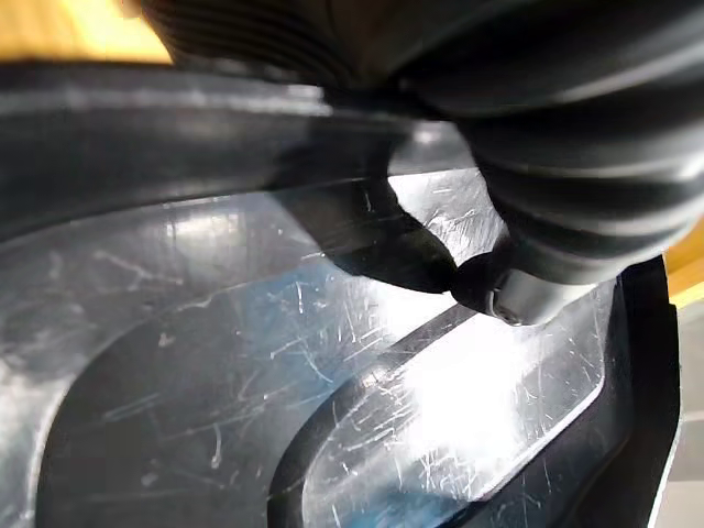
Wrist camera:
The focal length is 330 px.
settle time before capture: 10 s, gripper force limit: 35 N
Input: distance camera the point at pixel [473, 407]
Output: 11.9 cm.
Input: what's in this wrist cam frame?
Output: A close-up of a scratched, shiny dark surface with molded recesses, with a ribbed black part with a light-coloured tip reaching in from the upper right.
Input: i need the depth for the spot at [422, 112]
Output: 6.9 cm.
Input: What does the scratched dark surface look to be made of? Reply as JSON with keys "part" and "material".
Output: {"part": "scratched dark surface", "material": "glossy plastic, by the look of it"}
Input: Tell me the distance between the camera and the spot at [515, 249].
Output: 8.0 cm.
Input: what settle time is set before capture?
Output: 10 s
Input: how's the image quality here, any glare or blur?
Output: There's strong glare on the shiny surface, and parts of the frame are blurry.
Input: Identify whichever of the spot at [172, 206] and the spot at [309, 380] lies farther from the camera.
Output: The spot at [309, 380].
